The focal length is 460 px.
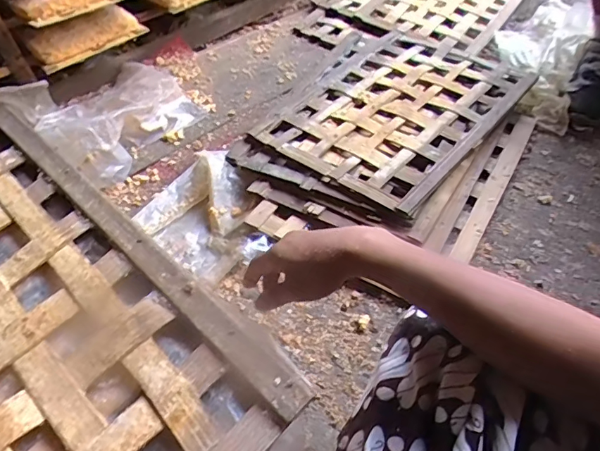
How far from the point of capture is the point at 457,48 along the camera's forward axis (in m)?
1.135

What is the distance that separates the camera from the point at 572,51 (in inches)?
38.04

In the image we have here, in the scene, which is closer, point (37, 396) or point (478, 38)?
point (37, 396)

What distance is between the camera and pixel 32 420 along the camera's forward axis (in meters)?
0.358

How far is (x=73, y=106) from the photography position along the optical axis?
98.5 cm

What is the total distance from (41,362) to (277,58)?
980 mm

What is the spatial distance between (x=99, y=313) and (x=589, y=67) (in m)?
0.974

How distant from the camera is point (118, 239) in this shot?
443 mm

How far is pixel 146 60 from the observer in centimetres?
108.4

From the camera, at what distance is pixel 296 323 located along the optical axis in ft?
2.216

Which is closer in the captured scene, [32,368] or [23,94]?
[32,368]

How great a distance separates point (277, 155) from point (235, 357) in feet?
1.734

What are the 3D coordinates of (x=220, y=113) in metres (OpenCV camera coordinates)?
(-0.176, -0.247, 1.017)

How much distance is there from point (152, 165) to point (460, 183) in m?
0.582

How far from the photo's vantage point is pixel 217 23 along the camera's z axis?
4.243 ft

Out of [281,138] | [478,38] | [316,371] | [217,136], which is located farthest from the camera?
[478,38]

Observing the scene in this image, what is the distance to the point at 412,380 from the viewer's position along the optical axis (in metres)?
0.419

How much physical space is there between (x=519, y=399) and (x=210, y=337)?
0.842 feet

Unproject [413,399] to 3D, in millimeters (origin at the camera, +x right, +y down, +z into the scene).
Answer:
(99, 151, 404)

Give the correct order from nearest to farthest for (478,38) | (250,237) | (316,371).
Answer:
(316,371) → (250,237) → (478,38)

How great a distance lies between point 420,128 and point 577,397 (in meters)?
0.607

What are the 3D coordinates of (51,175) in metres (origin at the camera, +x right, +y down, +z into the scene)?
(-0.270, -0.054, 0.504)

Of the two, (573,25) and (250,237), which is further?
(573,25)
